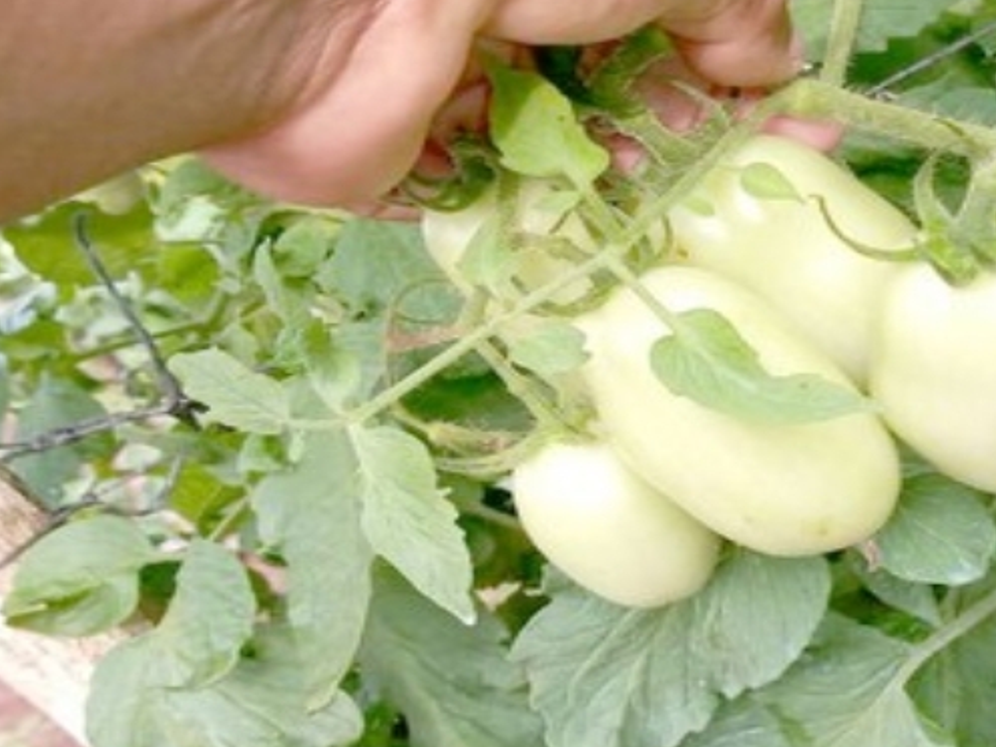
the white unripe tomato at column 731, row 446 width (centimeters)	4
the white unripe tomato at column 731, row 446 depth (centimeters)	57
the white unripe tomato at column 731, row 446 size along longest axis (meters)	0.06
